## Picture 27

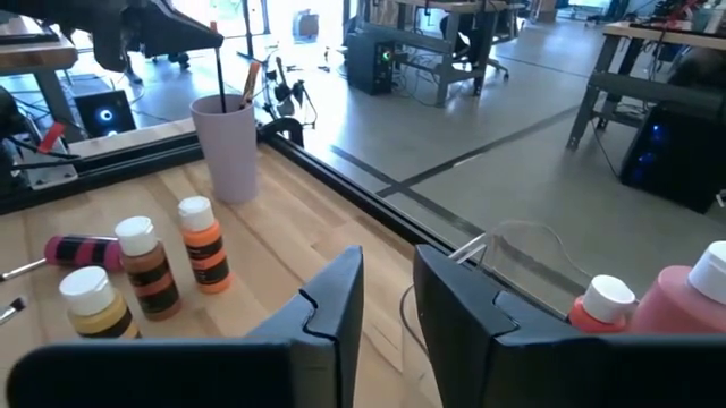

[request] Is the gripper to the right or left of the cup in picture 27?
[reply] right
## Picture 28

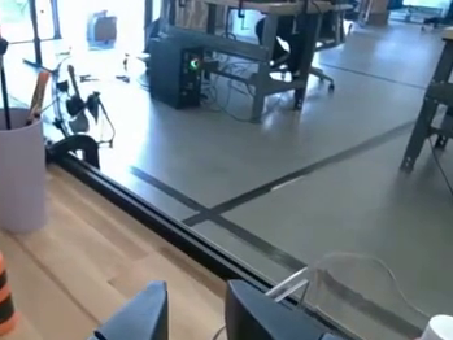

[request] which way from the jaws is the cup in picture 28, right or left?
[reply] left
